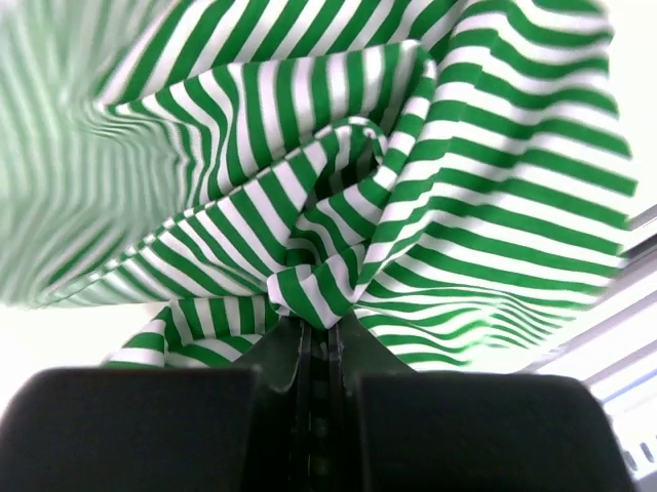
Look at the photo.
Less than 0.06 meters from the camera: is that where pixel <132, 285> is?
No
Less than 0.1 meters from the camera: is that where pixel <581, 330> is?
No
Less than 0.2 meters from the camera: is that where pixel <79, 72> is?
Yes
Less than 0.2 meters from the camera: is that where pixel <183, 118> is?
Yes
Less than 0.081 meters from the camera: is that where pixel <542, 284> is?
No
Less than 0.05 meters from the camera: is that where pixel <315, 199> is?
No
